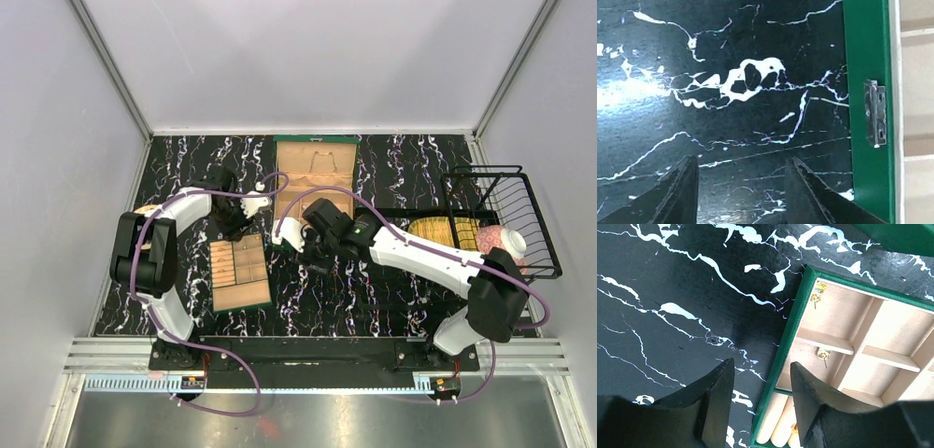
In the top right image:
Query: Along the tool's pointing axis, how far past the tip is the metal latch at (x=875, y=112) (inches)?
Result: The metal latch at (x=875, y=112): 2.1 inches.
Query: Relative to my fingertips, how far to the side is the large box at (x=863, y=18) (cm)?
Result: I'd say 6.9 centimetres right.
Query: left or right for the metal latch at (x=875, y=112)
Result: From what I can see, right.
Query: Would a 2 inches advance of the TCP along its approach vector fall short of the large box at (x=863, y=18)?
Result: yes
